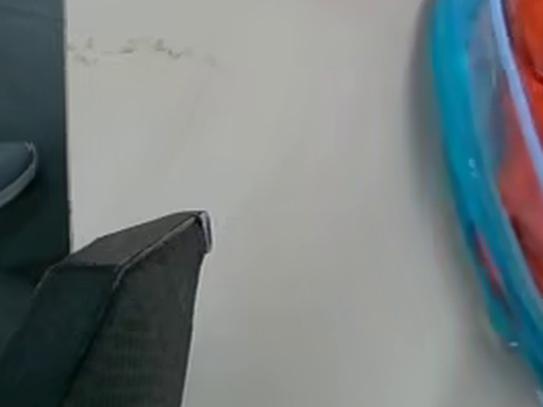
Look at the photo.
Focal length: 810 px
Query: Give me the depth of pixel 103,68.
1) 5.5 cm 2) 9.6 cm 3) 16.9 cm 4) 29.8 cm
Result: 4
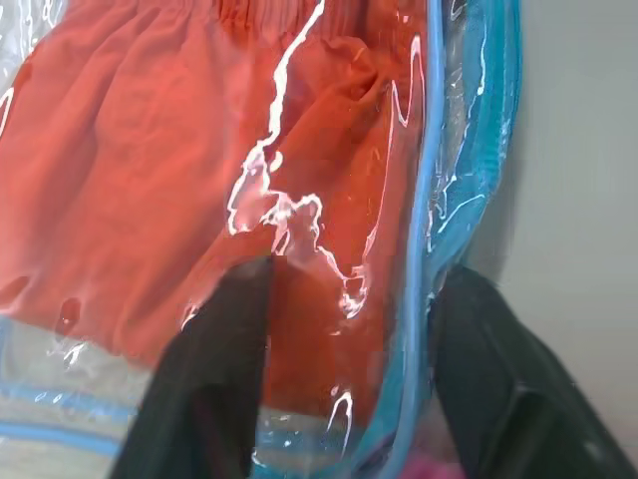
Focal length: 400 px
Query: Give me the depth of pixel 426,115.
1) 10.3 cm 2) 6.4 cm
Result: 1
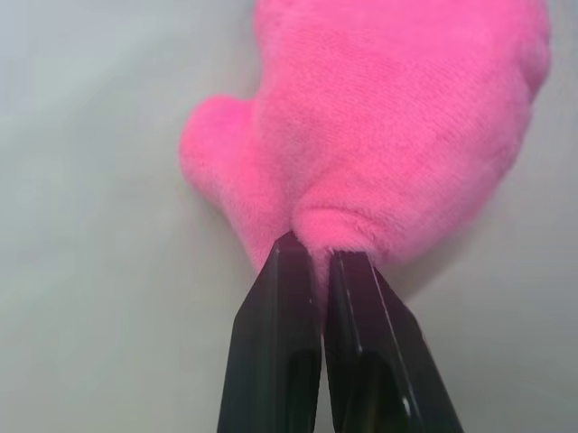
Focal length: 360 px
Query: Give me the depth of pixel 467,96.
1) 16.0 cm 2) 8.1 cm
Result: 2
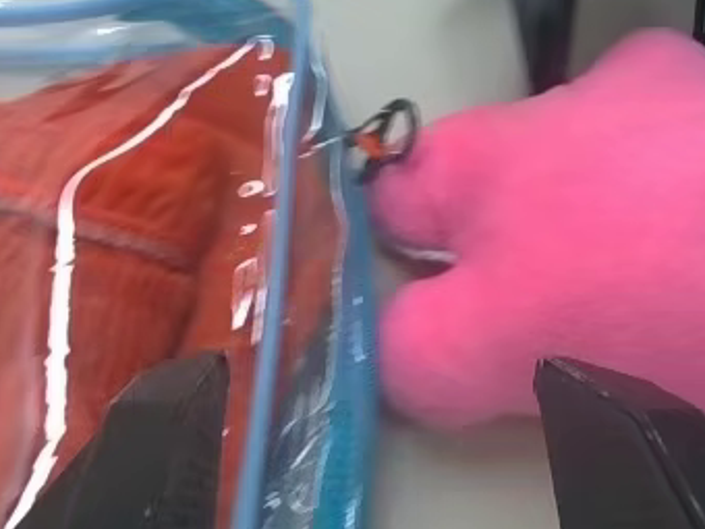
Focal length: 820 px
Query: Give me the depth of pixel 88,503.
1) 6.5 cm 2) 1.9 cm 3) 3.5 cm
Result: 1
